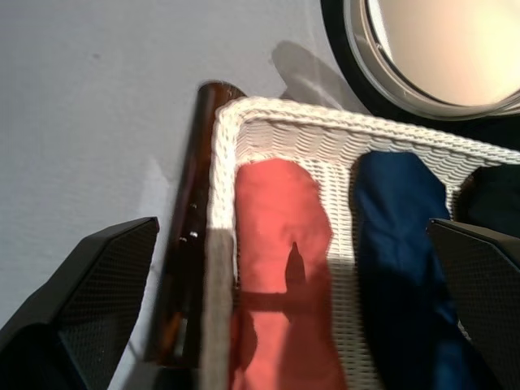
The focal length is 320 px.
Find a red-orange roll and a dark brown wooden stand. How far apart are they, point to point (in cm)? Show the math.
Red-orange roll: at (280, 244), depth ≈ 25.8 cm
Dark brown wooden stand: at (188, 244), depth ≈ 28.8 cm
Gap in the image plane ≈ 8.1 cm
Depth gap = 28.8 - 25.8 = 3.0 cm
Straight-line distance = √(gap in the image plane² + depth gap²) = √(8.1² + 3.0²) = 8.6 cm
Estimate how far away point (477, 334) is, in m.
0.09
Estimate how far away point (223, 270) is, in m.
0.24
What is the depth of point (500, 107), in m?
0.34
